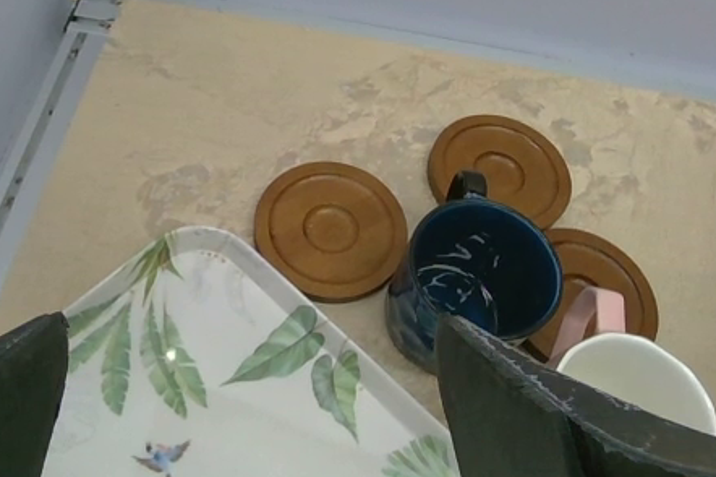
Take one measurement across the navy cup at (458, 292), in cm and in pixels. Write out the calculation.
Physical span ≈ 11.1 cm
Opposite edges: (402, 351), (527, 221)
Span in the image = sqrt((527 - 402)^2 + (351 - 221)^2) = 180 px
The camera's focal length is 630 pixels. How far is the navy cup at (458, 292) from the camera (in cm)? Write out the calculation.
Depth = focal length * physical span / span in the image = 630 * 11.1 / 180 = 38.9 cm
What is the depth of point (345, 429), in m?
0.386
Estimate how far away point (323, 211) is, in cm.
45.8
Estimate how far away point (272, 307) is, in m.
0.422
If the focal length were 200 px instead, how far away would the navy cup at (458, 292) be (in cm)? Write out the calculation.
Depth = focal length * physical span / span in the image = 200 * 11.1 / 180 = 12.3 cm
